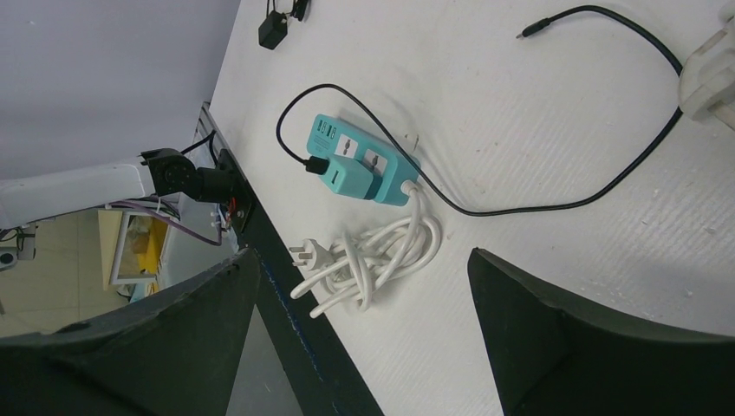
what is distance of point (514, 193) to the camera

27.9 cm

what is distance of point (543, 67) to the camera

27.1 cm

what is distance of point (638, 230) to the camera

22.0 cm

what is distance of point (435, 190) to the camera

31.0 cm

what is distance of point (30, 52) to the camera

64.8 cm

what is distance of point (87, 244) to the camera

304.6 cm

